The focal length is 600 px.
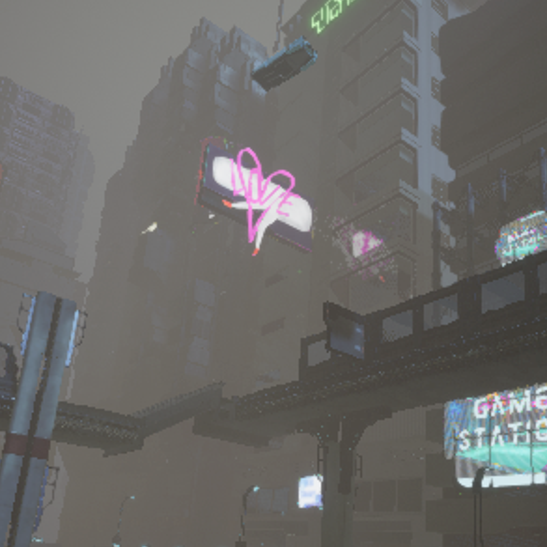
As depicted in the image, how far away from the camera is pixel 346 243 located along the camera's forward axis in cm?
6205

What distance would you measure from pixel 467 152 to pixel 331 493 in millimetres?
28081

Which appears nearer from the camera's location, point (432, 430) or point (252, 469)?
point (432, 430)

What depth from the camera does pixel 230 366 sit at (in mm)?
73487

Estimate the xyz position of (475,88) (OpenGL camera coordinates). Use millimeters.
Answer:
(15408, 13606, -49014)

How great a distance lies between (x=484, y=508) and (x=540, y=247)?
15746 millimetres

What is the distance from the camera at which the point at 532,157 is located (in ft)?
129

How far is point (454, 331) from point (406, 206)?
3209 centimetres

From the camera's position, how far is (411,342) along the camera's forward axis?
29717 millimetres

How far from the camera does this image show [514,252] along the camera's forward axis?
3728cm

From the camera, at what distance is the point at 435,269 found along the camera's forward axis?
42109mm

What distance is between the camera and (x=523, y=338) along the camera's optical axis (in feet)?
81.9

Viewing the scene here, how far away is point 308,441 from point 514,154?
29651mm

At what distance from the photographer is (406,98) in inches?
2523

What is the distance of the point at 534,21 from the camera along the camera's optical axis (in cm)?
4545

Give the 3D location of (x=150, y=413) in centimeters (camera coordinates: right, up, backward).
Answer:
(-775, -892, -3651)

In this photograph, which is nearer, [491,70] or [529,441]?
[529,441]

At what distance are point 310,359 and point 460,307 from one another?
106 feet

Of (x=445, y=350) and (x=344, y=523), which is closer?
(x=445, y=350)

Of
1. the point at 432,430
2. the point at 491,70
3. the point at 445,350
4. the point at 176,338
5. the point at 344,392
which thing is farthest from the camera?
the point at 176,338

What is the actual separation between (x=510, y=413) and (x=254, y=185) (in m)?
36.8

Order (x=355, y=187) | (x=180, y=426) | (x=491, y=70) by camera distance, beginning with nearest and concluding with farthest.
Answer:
(x=491, y=70), (x=355, y=187), (x=180, y=426)

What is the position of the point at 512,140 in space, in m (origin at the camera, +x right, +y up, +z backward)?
(16.90, 8.94, -44.71)
